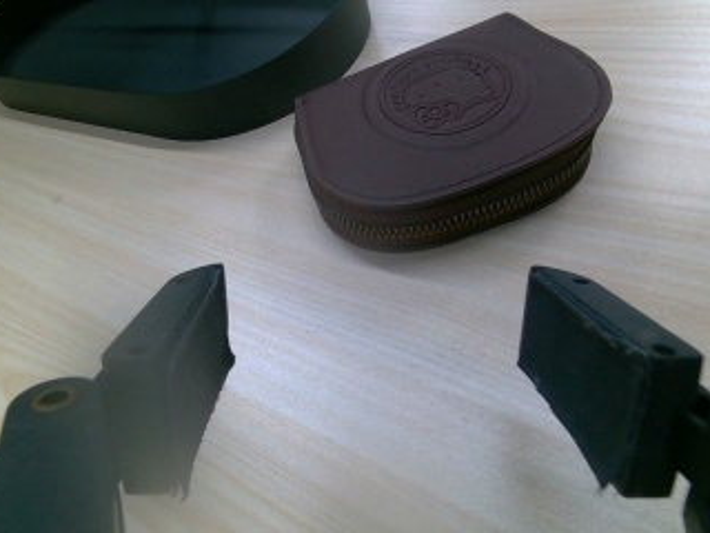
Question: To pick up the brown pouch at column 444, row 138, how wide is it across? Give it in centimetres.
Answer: 10.8 centimetres

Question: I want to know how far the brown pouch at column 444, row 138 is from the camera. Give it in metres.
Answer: 0.164 metres

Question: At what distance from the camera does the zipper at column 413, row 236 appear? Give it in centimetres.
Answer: 16.3 centimetres

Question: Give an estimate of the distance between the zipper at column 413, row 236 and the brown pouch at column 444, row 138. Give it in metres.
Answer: 0.035 metres

